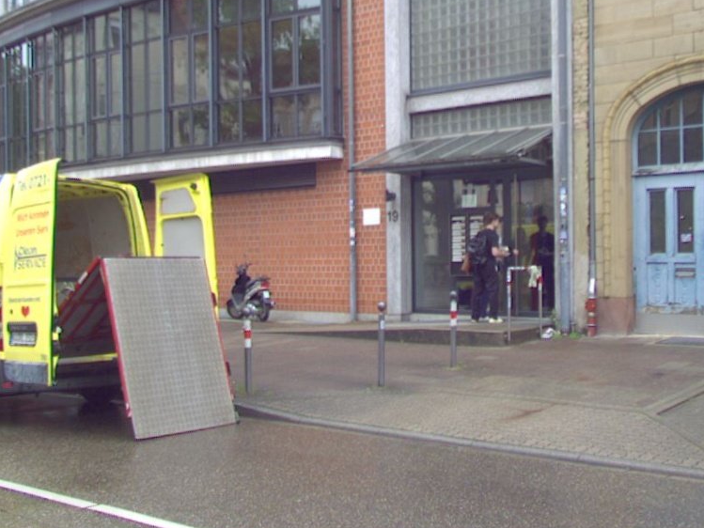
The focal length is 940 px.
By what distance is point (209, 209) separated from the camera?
9.89 meters

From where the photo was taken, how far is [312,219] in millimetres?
18325

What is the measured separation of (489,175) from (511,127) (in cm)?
91

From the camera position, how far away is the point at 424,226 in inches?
696

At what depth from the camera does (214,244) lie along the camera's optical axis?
9974 mm

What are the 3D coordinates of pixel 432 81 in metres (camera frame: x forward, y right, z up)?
(17.00, 1.47, 3.23)

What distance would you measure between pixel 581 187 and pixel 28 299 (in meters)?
9.16

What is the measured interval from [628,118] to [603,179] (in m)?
0.97

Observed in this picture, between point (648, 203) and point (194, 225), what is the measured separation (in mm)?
7585

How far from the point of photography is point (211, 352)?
921cm

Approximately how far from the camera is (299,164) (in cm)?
1855

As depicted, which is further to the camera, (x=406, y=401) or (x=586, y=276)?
(x=586, y=276)

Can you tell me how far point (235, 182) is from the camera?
65.1 ft

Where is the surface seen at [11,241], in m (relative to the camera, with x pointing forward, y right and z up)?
(8.79, -3.20, 0.20)

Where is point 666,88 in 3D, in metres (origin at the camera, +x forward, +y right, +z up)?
(13.84, 4.65, 2.52)

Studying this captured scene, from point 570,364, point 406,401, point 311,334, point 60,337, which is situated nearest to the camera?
point 60,337

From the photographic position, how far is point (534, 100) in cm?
1559

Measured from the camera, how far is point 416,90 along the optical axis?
679 inches

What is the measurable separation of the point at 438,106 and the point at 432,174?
116 cm

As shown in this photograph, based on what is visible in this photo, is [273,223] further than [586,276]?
Yes

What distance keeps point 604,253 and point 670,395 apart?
16.5 feet

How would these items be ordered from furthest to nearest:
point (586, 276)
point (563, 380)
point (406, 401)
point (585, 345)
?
point (586, 276) > point (585, 345) > point (563, 380) > point (406, 401)
